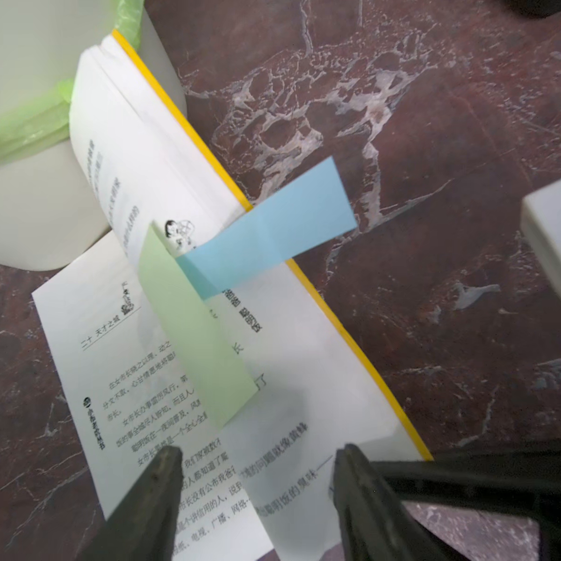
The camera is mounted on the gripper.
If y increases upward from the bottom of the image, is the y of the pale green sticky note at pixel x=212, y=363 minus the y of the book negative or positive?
positive
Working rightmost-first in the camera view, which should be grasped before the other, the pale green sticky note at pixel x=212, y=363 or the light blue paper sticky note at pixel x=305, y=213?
the light blue paper sticky note
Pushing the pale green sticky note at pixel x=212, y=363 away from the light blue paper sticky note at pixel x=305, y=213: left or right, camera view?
left
